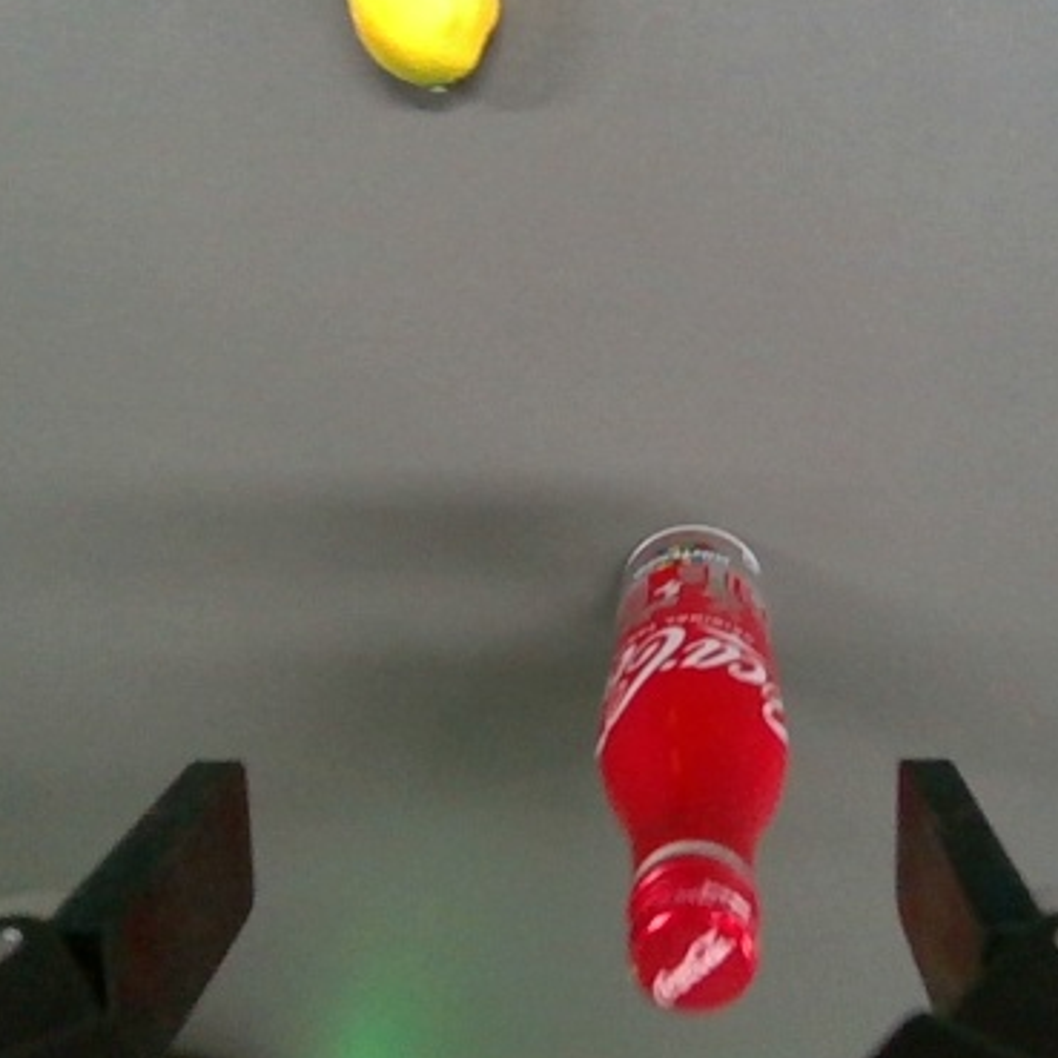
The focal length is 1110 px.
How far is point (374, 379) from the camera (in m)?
0.383
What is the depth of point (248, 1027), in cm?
44.9
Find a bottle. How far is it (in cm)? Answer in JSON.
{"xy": [695, 732], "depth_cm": 25.5}
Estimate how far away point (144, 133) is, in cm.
36.4
